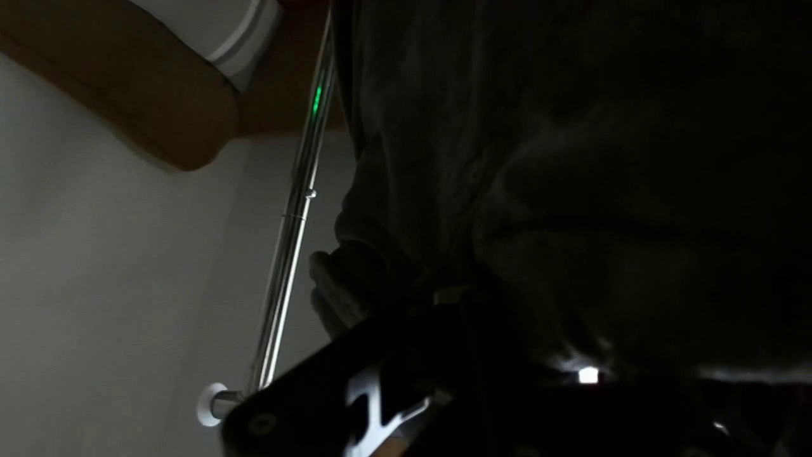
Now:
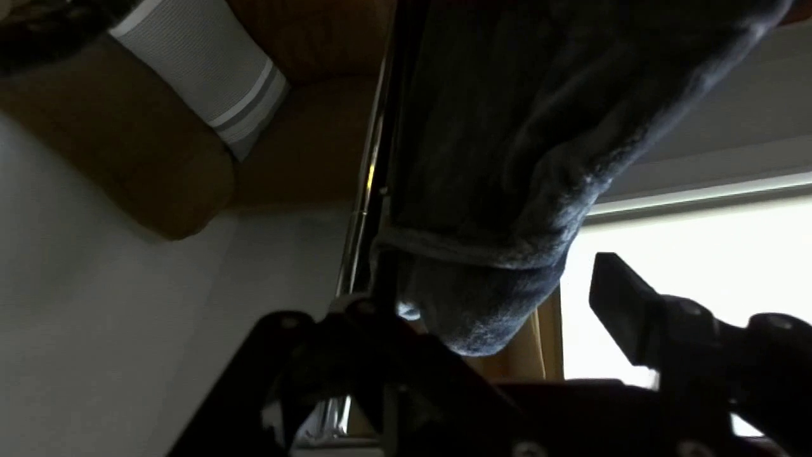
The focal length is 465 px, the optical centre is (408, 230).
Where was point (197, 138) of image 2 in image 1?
[196, 73]
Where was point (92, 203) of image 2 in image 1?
[111, 139]
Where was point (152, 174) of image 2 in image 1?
[159, 111]
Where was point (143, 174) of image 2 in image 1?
[151, 112]
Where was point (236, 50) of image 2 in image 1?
out of view
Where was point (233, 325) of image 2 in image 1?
[254, 243]
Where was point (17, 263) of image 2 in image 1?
[54, 200]
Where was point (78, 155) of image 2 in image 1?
[89, 97]
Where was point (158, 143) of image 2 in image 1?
[160, 81]
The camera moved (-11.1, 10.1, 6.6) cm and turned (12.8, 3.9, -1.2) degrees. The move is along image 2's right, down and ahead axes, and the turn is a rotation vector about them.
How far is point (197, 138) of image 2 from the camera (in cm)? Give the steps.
In image 1: (196, 73)
Lens distortion: small
Without the rotation = (196, 73) rotated by (-12.8, -3.9, 1.2) degrees = (170, 175)
Shift in y = 175 − 138 = 37 px
Pixels from centre = 175 − 230 = -55 px
Depth = (focal length × move down − pixels from centre × move ahead) ÷ shift = (465 × 10.1 − (-55) × 6.6) ÷ 37 = (4696.5 − (-363)) ÷ 37 = 5059.5 ÷ 37 = 136.7 cm
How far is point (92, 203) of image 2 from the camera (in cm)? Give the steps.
In image 1: (111, 139)
Lens distortion: small
Without the rotation = (111, 139) rotated by (-12.8, -3.9, 1.2) degrees = (72, 236)
Shift in y = 236 − 203 = 33 px
Pixels from centre = 236 − 230 = 6 px
Depth = (focal length × move down − pixels from centre × move ahead) ÷ shift = (465 × 10.1 − 6 × 6.6) ÷ 33 = (4696.5 − 39.6) ÷ 33 = 4656.9 ÷ 33 = 141.1 cm
